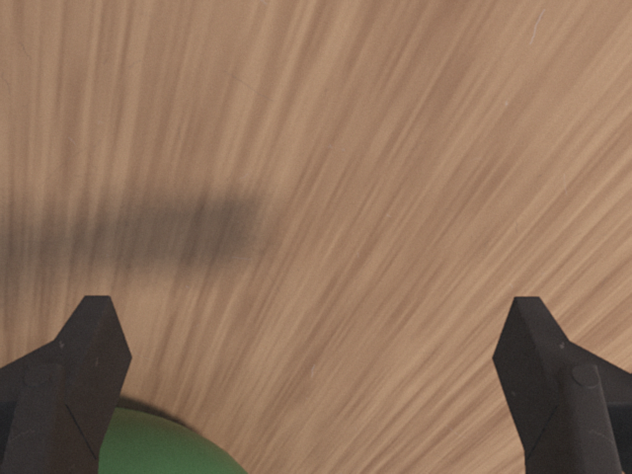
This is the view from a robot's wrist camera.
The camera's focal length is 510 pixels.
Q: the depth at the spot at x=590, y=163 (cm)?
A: 15.9cm
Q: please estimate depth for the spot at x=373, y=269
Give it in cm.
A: 18.9cm
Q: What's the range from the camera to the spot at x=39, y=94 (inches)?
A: 5.8in
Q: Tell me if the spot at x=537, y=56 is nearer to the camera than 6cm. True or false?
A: false
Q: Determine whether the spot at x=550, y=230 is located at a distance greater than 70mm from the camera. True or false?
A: true
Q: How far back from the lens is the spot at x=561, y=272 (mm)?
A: 188mm
